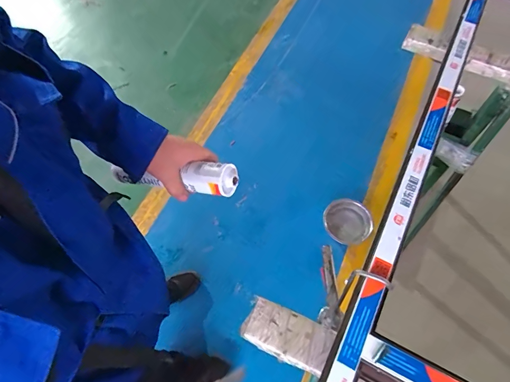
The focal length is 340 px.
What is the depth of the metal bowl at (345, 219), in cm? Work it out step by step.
Endpoints: (323, 221), (372, 221)
Real size: about 20.7 cm
Apparent size = 372 - 323 = 49 px
Depth = focal length * real size / apparent size = 340 * 20.7 / 49 = 143.6 cm
